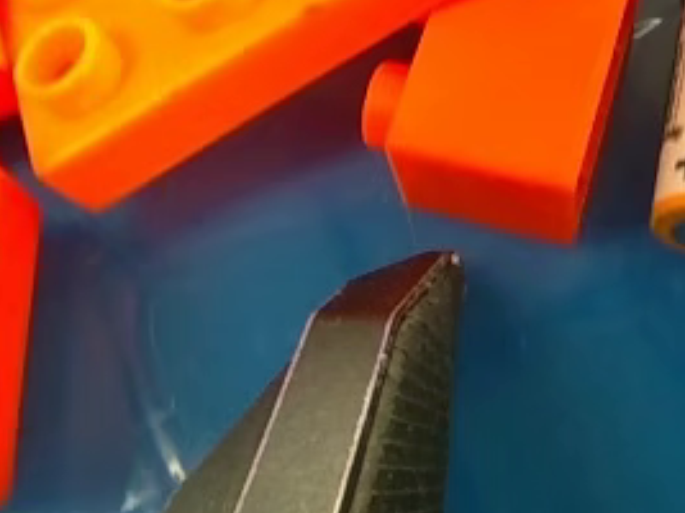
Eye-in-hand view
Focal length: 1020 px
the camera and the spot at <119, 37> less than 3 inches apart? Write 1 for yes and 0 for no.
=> 0
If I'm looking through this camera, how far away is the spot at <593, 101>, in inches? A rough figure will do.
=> Approximately 4 inches.
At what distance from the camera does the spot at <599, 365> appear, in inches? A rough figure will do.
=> Depth: 4 inches.
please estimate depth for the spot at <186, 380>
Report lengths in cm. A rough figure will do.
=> Approximately 11 centimetres.
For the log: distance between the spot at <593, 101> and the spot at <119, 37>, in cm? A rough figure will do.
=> Roughly 5 centimetres in a straight line.
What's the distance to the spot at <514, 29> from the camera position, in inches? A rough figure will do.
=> Looks like 4 inches.
